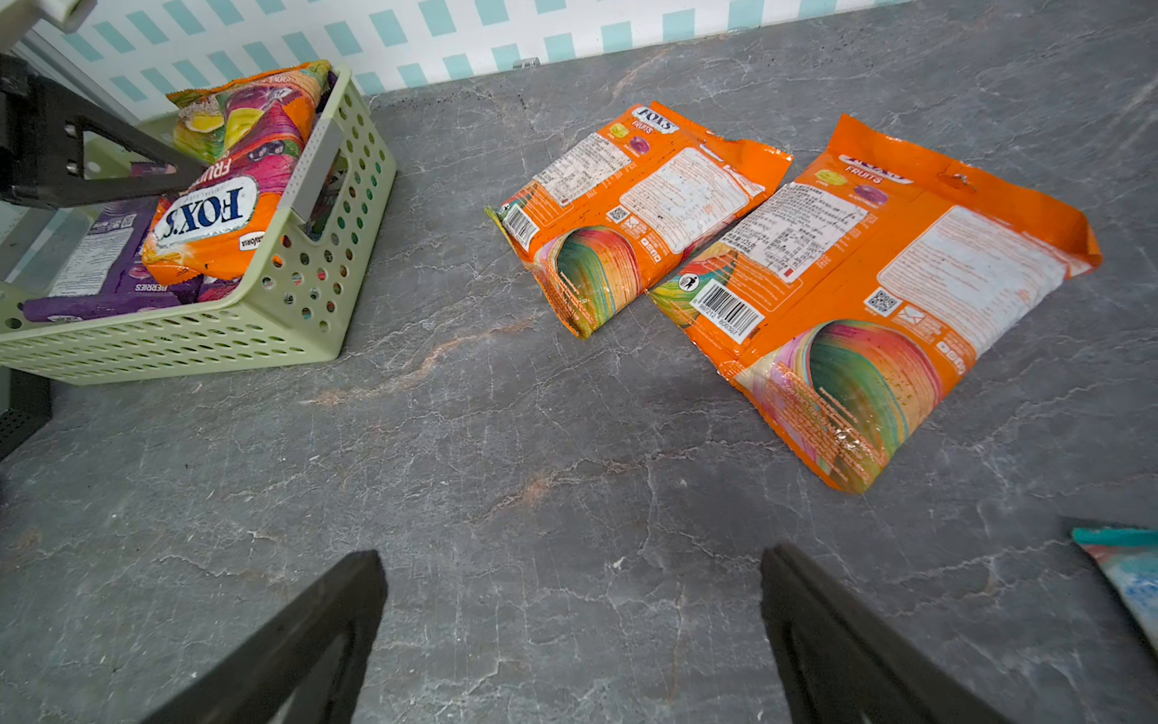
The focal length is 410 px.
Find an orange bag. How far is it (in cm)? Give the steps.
Location: (854, 295)
Edges: (749, 399), (988, 174)
Size in pixels = √((988 - 749)² + (399 - 174)²) = 328 px
Actual size ≈ 16.7 cm
Distance from the camera = focal length × actual size / size in pixels = 410 × 16.7 / 328 = 20.9 cm
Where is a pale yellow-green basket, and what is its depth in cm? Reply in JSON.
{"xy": [283, 318], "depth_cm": 24.9}
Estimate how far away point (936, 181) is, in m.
0.225
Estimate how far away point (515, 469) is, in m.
0.230
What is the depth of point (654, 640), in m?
0.180
